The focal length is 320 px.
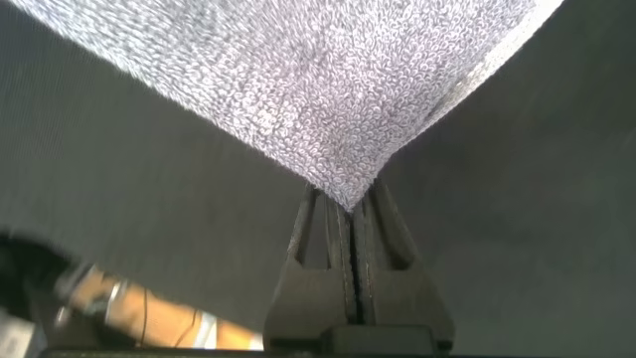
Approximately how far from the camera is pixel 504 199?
17.3 centimetres

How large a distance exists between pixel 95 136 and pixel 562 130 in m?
0.232

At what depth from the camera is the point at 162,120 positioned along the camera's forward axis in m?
0.160

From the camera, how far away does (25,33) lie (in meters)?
0.142

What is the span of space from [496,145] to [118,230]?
21.8 centimetres

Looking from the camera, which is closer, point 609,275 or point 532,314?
point 609,275

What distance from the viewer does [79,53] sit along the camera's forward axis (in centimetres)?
14.5

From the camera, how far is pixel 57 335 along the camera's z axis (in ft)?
0.819

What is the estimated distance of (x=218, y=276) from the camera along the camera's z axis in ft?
0.698

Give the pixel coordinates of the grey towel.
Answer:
(328,89)

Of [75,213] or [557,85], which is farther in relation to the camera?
[75,213]

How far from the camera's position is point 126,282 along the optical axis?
21.8 centimetres

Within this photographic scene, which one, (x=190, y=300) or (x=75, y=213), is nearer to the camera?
(x=75, y=213)

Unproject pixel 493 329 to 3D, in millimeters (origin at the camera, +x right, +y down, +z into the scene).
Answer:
(127, 105, 228)

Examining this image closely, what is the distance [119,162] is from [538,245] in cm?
24.1

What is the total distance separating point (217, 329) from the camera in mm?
242

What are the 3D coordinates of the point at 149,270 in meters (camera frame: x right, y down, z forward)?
(-0.109, 0.058, 0.211)

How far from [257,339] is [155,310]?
0.078m
